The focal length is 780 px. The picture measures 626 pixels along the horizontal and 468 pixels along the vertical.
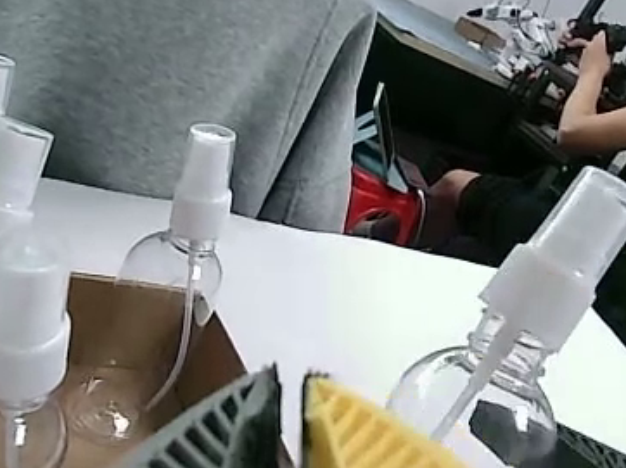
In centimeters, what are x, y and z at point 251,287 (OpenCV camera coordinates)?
(-3.9, 3.4, 49.8)

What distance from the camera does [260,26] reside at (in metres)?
0.49

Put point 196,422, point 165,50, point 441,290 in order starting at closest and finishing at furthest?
point 196,422, point 165,50, point 441,290

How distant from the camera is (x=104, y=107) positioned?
48.4cm

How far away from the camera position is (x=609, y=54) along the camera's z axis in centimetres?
153.5

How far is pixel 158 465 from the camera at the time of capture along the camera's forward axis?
9.9cm

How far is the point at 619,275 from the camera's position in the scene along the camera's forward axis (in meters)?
1.45

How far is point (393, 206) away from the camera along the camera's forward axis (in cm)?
155.1

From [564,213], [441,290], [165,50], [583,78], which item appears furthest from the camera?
[583,78]

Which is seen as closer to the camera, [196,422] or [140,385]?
[196,422]

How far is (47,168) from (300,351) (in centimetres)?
19.8

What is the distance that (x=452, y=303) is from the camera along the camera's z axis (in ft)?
1.99

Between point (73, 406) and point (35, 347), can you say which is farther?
point (73, 406)

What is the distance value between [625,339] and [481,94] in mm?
639

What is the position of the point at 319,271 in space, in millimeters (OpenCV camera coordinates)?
(4, 27, 554)

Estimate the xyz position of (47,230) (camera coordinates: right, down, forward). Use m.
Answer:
(-0.152, -0.002, 0.455)

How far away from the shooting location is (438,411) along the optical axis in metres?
0.18

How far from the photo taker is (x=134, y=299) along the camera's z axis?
0.33 m

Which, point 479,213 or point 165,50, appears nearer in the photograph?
point 165,50

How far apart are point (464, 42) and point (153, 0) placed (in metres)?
1.48

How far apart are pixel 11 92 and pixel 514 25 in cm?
151.5

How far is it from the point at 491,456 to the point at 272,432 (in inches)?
3.14

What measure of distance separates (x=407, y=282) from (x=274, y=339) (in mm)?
171
